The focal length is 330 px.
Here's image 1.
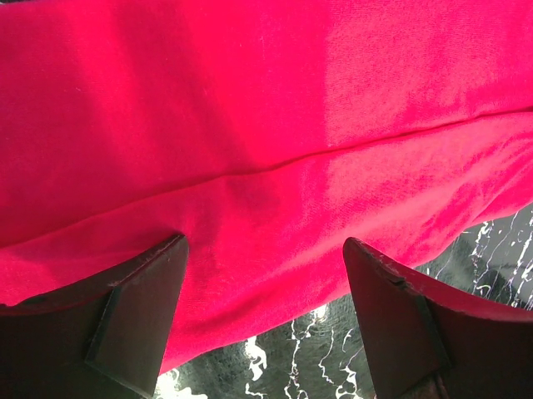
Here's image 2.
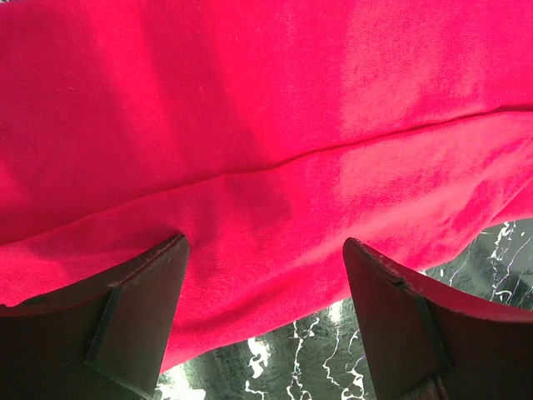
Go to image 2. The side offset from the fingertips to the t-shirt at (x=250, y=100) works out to 0.6 cm to the left.
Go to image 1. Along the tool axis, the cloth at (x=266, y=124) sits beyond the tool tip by 3.6 cm.
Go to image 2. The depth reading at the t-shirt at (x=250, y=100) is 13.4 cm.
